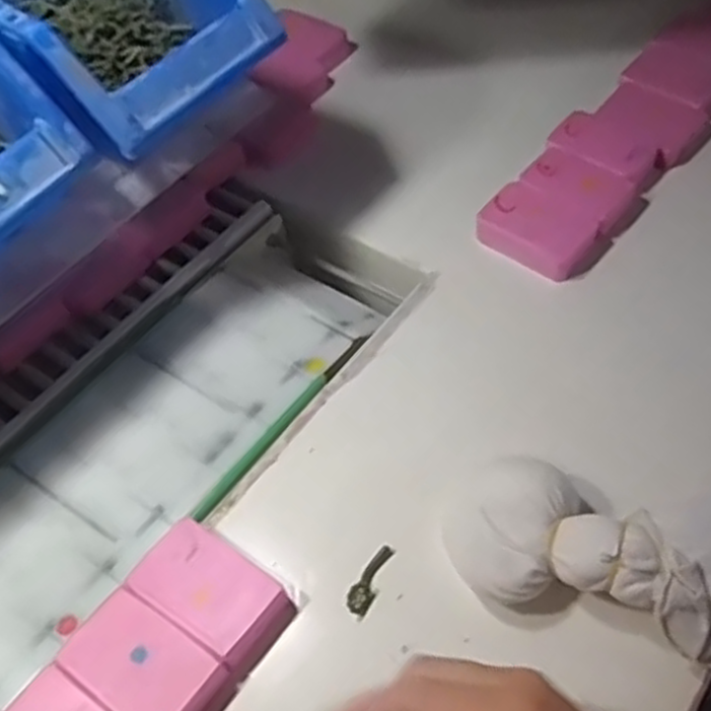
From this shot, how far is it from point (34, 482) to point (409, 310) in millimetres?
239

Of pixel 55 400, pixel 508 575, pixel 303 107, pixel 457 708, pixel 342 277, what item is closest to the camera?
pixel 457 708

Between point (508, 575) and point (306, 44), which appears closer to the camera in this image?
point (508, 575)

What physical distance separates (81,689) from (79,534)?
86 millimetres

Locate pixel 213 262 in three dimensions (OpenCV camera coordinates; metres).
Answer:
(-0.094, -0.062, 0.545)

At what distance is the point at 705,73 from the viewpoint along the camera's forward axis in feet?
1.866

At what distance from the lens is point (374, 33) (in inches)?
27.11

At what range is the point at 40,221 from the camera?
0.421 meters

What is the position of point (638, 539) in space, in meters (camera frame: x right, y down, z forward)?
(0.130, 0.084, 0.341)

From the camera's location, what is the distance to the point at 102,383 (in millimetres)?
482

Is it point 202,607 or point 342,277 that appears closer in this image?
point 202,607

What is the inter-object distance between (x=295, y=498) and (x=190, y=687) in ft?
0.366

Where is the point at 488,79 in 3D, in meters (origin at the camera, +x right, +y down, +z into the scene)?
(0.100, -0.203, 0.584)

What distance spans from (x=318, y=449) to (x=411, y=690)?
172 millimetres

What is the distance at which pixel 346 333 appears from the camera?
49.1 cm

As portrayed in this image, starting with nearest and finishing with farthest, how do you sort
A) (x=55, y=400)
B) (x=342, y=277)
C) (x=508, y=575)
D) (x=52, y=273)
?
(x=508, y=575) < (x=52, y=273) < (x=55, y=400) < (x=342, y=277)

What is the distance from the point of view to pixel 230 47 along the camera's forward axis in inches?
17.47

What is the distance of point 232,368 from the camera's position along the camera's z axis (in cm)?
47.9

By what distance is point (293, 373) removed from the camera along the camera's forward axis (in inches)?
18.64

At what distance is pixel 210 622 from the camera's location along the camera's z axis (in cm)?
37.7

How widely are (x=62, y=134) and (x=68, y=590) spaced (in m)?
0.224

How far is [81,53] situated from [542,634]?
40.2 cm

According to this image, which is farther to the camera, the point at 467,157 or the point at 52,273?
the point at 467,157
